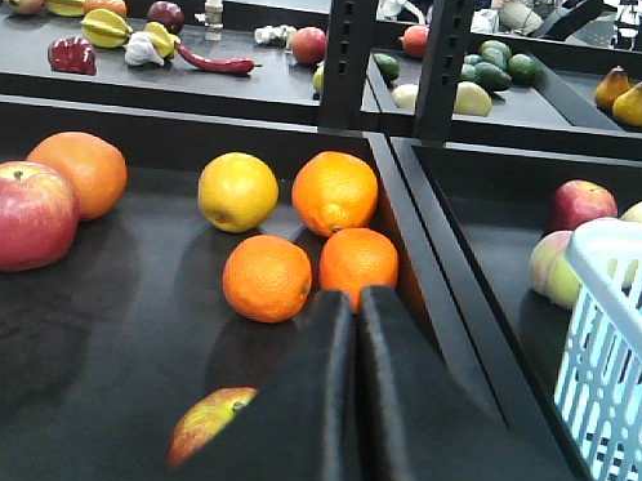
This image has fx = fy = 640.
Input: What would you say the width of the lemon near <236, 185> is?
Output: about 0.083 m
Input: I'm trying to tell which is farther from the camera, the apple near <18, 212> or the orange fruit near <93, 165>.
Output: the orange fruit
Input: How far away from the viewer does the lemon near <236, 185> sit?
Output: about 0.641 m
